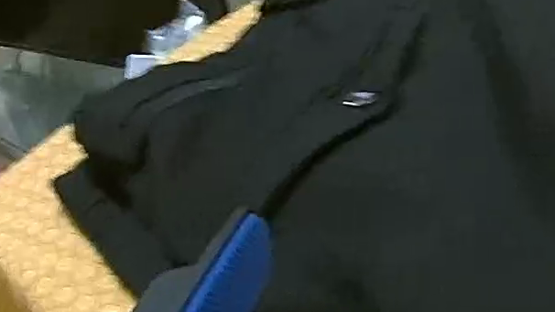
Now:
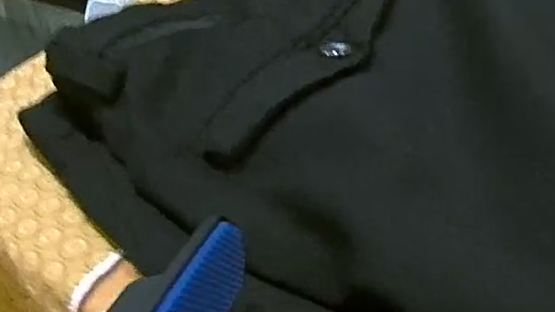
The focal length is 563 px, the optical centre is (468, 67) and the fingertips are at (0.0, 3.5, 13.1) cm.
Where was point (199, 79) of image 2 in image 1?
[225, 140]
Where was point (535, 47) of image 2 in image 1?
out of view
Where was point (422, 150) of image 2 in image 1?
[452, 197]
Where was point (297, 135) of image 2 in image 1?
[323, 191]
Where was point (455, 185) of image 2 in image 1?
[486, 231]
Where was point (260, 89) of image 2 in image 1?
[286, 145]
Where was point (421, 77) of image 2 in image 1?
[450, 118]
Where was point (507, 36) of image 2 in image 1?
[539, 66]
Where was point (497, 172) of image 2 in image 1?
[530, 214]
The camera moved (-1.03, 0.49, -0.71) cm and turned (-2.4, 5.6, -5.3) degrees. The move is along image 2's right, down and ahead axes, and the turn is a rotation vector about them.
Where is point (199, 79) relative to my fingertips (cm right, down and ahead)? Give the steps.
Match in image 1: (225, 140)
Lens distortion: noticeable, but triangulation still works here
Without the rotation = (225, 140) rotated by (2.4, -5.6, 5.3) degrees = (153, 93)
Disparity in x = 153 - 199 = -46 px
Pixels from centre = 153 - 468 = -315 px
Depth = (focal length * move right - pixels from centre * move ahead) / disparity = (563 * (-1.03) - (-315) * (-0.71)) / (-46) = (-579.89 - 223.65) / (-46) = -803.54 / (-46) = 17.5 cm
Right of the camera: about -9.1 cm
Down from the camera: about 0.4 cm
From the fingertips = (right, down, depth) - fingertips = (-9.1, 0.4, 17.5) - (0.0, 3.5, 13.1) = (-9.1, -3.1, 4.4) cm
Between the fingers? no
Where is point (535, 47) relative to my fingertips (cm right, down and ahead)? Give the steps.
Match in image 1: out of view, so can't triangulate
Depth by eye: about 19.8 cm
Right of the camera = (x - centre x) * depth / focal length = (535 - 468) * 19.8 / 563 = 2.4 cm
Down from the camera = (y - centre y) * depth / focal length = (47 - 67) * 19.8 / 563 = -0.7 cm
From the fingertips = (right, down, depth) - fingertips = (2.4, -0.7, 19.8) - (0.0, 3.5, 13.1) = (2.4, -4.2, 6.7) cm
Between the fingers? no
